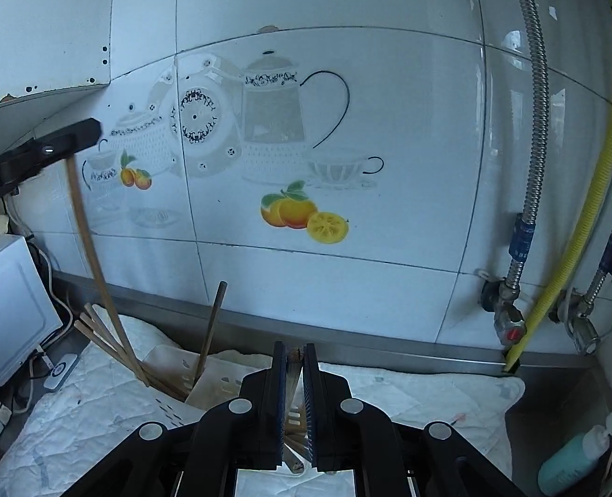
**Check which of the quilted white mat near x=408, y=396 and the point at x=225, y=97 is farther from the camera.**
the quilted white mat near x=408, y=396

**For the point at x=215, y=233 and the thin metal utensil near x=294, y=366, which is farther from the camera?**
the point at x=215, y=233

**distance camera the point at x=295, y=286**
358 mm

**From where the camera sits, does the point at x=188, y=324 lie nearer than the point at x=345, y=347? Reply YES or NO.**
NO

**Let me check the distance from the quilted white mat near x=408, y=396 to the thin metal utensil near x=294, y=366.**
304 mm

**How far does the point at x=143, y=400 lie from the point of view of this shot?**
356 mm

